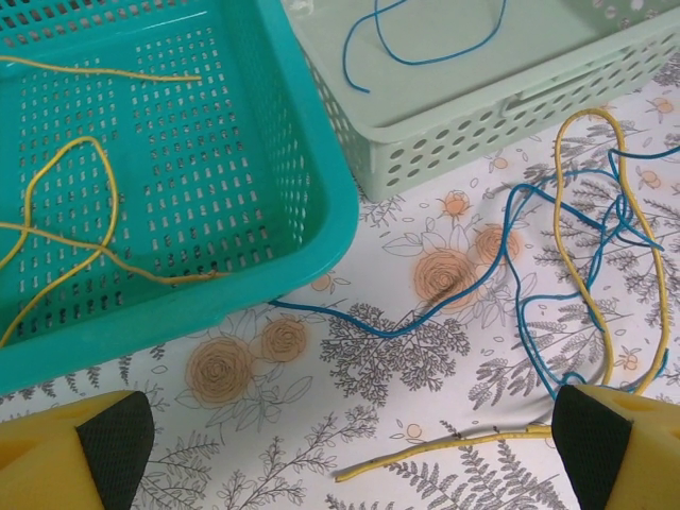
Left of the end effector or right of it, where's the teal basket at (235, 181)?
left
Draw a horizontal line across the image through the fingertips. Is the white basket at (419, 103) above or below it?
above
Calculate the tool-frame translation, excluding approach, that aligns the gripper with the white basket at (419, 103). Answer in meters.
right by 0.055 m and up by 0.039 m
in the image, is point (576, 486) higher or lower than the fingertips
lower
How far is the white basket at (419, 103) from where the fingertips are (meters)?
0.273 m
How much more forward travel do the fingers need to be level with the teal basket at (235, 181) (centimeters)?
22.0 cm
